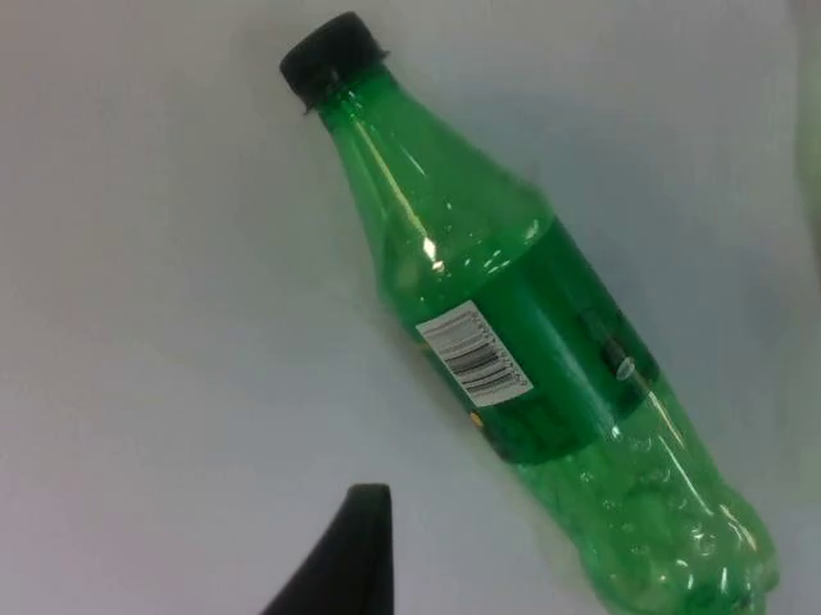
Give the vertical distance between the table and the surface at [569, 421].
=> Its height is 55 mm.
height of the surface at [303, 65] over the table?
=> Its height is 30 mm.
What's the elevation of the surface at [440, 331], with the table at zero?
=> It's 43 mm up.
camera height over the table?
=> It's 265 mm up.
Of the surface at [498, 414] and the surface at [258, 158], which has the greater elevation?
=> The surface at [498, 414] is higher.
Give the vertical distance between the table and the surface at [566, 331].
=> Its height is 58 mm.
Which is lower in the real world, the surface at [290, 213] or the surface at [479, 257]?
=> The surface at [290, 213] is lower.
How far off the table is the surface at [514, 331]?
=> Its height is 56 mm.
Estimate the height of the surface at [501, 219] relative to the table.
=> It's 51 mm up.
